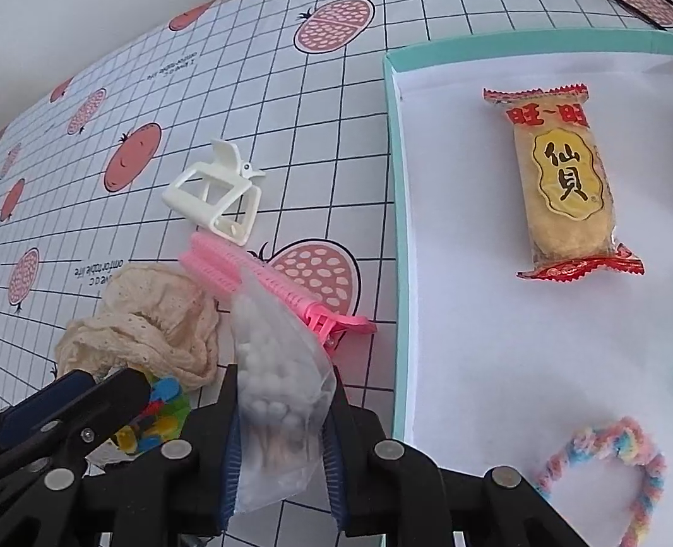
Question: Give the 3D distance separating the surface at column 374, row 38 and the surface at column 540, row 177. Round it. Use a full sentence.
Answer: The straight-line distance between the surface at column 374, row 38 and the surface at column 540, row 177 is 16 centimetres.

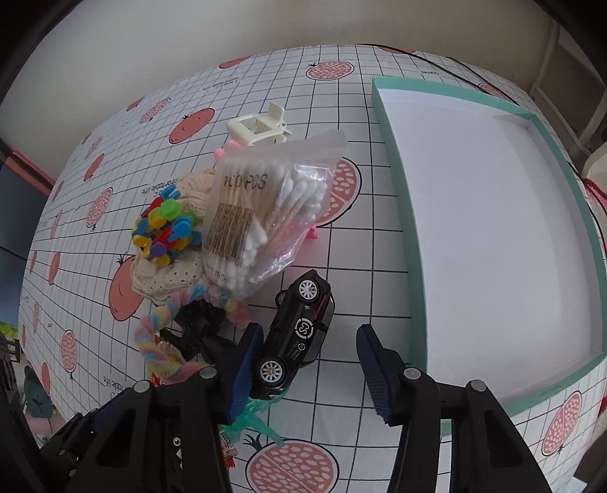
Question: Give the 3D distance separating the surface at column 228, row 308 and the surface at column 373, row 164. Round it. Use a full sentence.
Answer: The straight-line distance between the surface at column 228, row 308 and the surface at column 373, row 164 is 15 centimetres.

